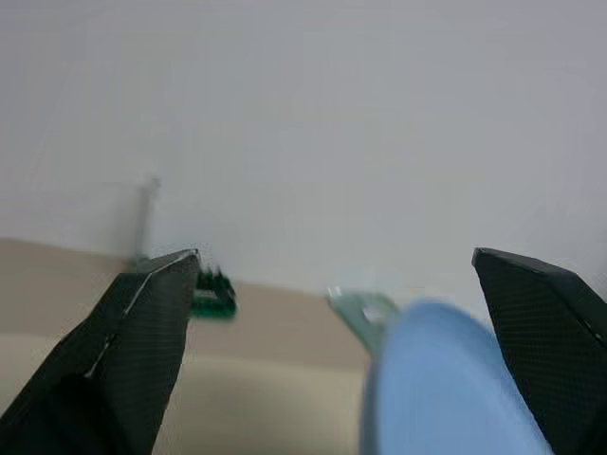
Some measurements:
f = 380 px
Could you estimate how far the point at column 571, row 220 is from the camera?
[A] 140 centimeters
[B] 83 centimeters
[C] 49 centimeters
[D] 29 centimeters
[B] 83 centimeters

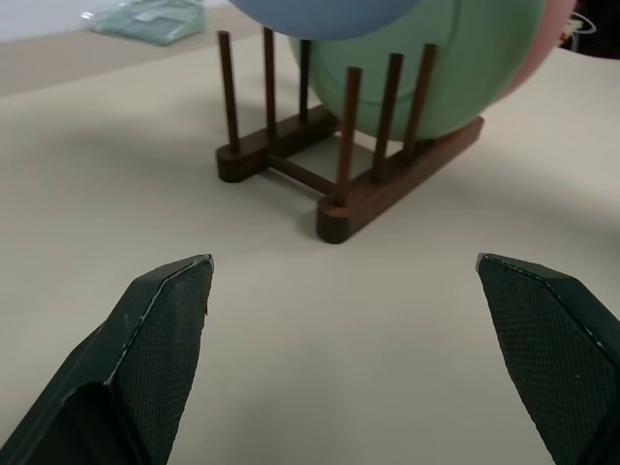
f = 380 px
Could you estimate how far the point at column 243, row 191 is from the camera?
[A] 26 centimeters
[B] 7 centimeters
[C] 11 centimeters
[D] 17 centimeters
[A] 26 centimeters

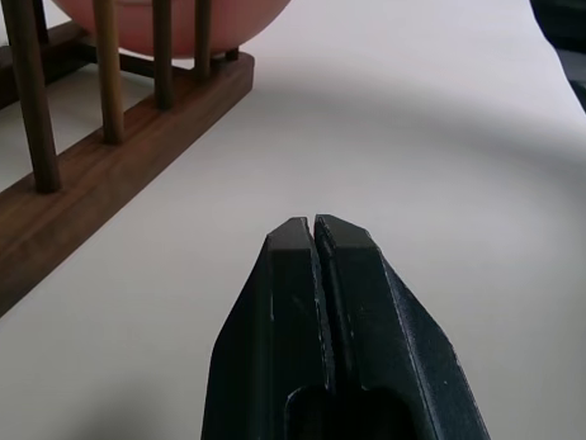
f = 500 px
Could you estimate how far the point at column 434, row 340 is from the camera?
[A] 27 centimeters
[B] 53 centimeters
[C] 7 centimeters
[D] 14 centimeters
[C] 7 centimeters

